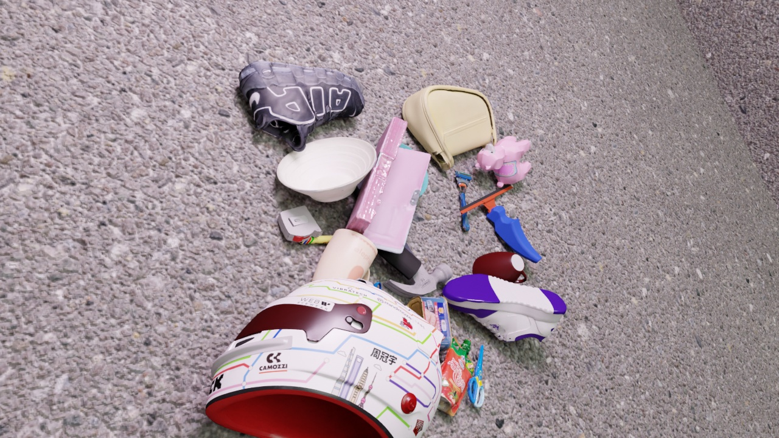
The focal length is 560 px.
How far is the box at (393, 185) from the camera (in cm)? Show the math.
Edge pixels: (407, 122), (364, 236)
Real size ≈ 21.8 cm
Size in the image = √((407 − 364)² + (236 − 122)²) = 122 px
Depth = focal length × real size / size in the image = 560 × 21.8 / 122 = 100.1 cm
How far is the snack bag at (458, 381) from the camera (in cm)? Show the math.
Edge pixels: (468, 339), (441, 410)
Real size ≈ 14.0 cm
Size in the image = √((468 − 441)² + (410 − 339)²) = 76 px
Depth = focal length × real size / size in the image = 560 × 14.0 / 76 = 103.2 cm
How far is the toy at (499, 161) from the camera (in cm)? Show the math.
Edge pixels: (475, 165), (531, 165)
Real size ≈ 12.8 cm
Size in the image = 531 − 475 = 56 px
Depth = focal length × real size / size in the image = 560 × 12.8 / 56 = 128.0 cm
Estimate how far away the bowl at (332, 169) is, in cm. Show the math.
Edge pixels: (276, 175), (375, 160)
Real size ≈ 17.8 cm
Size in the image = √((375 − 276)² + (175 − 160)²) = 100 px
Depth = focal length × real size / size in the image = 560 × 17.8 / 100 = 99.7 cm
